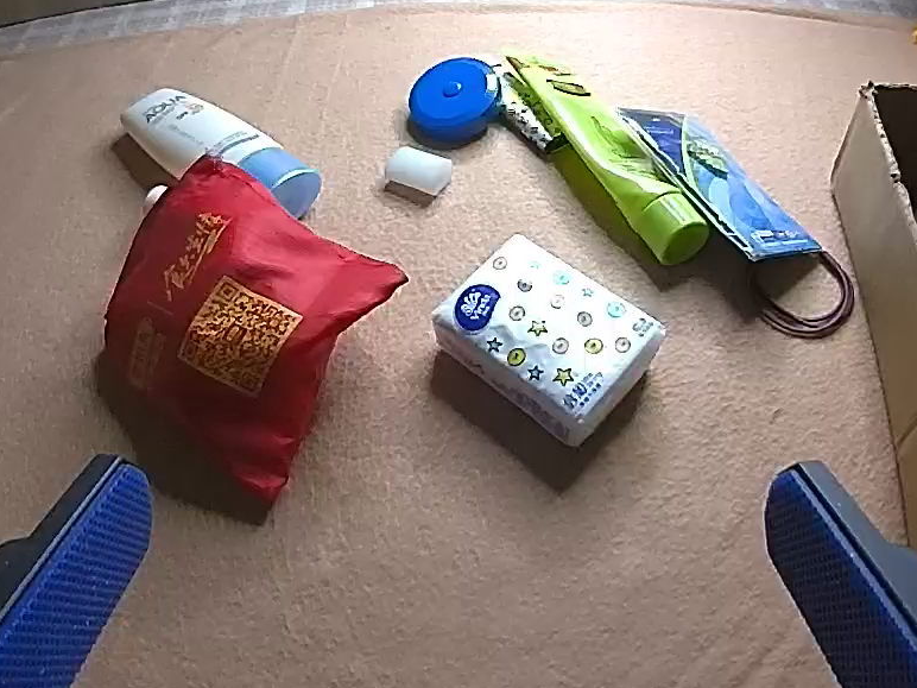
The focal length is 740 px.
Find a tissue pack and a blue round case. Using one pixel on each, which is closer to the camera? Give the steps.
Tissue pack: at (545, 338), depth ≈ 26.4 cm
Blue round case: at (451, 102), depth ≈ 37.1 cm
Compare the depths: 26.4 < 37.1
Answer: tissue pack
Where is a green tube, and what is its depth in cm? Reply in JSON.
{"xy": [618, 171], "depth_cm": 32.3}
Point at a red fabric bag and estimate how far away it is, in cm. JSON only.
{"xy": [233, 321], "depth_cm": 25.4}
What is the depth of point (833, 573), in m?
0.08
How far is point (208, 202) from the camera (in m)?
0.28
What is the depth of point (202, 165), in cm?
29.4
